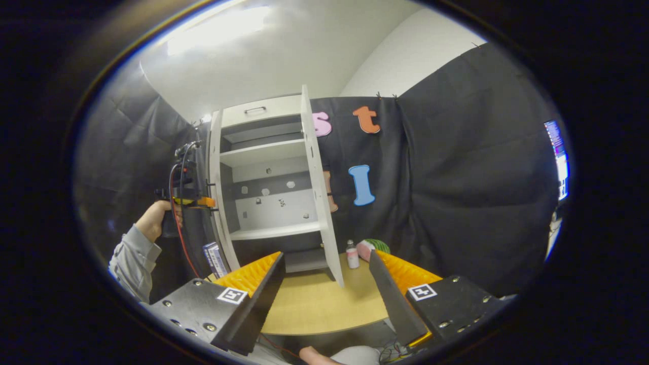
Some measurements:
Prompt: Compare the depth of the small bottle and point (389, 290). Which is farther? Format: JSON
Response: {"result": "small bottle"}

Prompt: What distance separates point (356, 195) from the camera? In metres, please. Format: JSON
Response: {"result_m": 1.133}

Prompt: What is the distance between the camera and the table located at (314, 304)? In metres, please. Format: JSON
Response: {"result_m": 0.548}

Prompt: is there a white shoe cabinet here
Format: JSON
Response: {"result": true}

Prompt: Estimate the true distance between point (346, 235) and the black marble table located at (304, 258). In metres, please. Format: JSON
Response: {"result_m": null}

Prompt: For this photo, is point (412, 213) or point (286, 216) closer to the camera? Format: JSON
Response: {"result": "point (286, 216)"}

